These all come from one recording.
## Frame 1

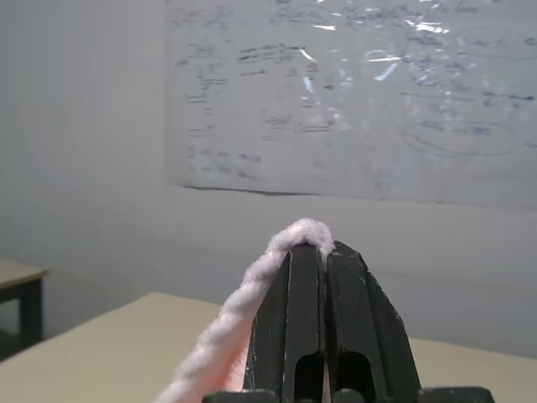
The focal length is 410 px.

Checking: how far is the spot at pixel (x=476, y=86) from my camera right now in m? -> 1.099m
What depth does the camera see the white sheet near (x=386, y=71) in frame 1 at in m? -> 1.176m
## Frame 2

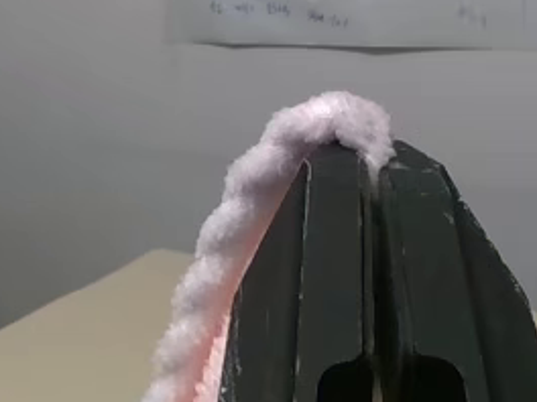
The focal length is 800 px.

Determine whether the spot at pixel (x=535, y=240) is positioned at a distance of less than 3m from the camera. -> yes
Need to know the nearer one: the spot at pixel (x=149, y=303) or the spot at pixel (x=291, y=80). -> the spot at pixel (x=149, y=303)
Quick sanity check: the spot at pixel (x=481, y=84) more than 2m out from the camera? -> no
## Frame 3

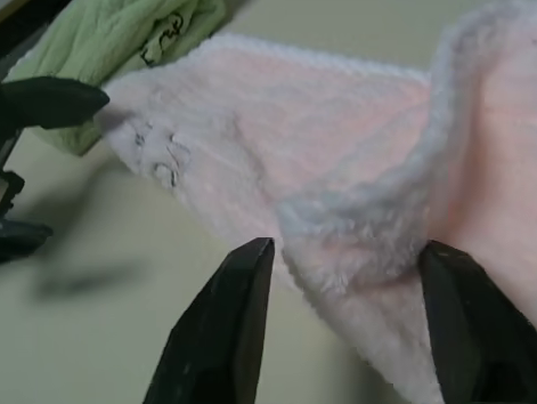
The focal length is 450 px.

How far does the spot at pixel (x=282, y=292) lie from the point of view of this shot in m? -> 0.167m
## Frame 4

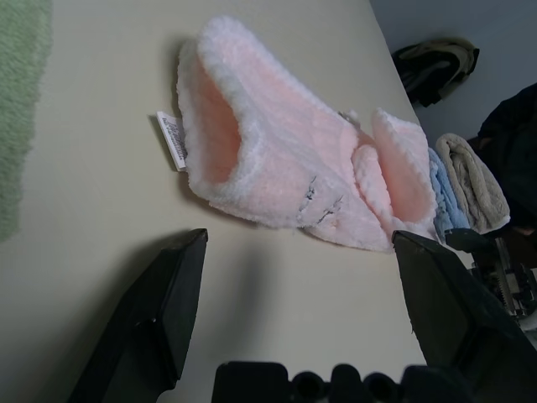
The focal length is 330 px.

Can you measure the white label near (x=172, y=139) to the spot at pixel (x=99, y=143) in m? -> 0.027m
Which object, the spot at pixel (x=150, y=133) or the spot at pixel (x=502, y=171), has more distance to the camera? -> the spot at pixel (x=502, y=171)
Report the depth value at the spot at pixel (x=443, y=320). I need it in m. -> 0.086m
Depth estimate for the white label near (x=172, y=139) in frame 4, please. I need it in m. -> 0.131m
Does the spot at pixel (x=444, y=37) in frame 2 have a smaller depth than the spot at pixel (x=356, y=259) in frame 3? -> no
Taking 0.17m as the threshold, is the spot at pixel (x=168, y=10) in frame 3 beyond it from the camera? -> yes
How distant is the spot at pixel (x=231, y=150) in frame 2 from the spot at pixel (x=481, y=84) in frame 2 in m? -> 0.462m
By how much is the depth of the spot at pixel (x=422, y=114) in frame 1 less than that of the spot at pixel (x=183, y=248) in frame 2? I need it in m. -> 0.392m
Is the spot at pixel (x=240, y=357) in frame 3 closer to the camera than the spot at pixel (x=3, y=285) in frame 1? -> yes
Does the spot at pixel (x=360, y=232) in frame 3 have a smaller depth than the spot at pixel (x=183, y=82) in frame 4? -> yes
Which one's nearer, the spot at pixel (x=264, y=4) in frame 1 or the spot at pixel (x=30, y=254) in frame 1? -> the spot at pixel (x=264, y=4) in frame 1
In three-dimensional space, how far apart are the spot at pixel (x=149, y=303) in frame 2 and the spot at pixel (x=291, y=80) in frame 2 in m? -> 0.542m
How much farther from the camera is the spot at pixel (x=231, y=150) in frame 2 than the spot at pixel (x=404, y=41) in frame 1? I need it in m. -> 0.284m
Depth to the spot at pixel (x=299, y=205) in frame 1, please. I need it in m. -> 1.289m
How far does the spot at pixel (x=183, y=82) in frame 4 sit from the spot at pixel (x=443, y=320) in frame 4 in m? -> 0.134m
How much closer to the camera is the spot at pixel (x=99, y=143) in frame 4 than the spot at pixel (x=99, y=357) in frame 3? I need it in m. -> 0.073m
